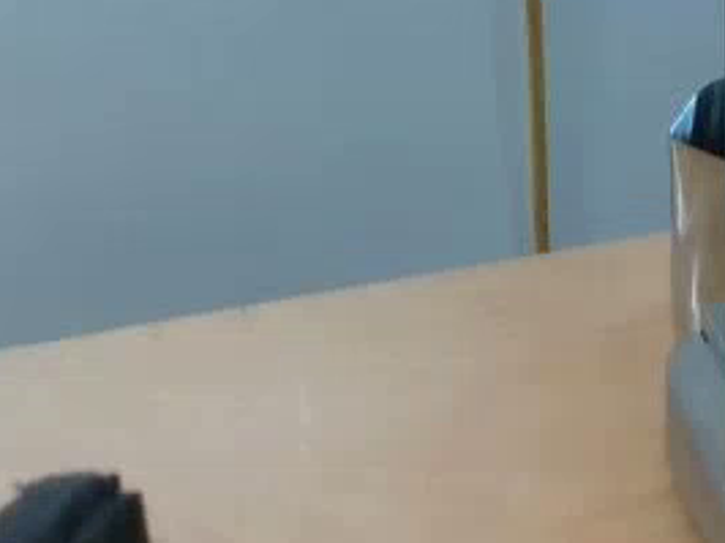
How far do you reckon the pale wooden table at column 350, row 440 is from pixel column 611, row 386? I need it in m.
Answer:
~0.094 m
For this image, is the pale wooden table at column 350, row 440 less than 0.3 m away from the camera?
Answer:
No
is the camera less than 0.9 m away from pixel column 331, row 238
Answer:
No
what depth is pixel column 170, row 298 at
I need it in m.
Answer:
~1.164 m
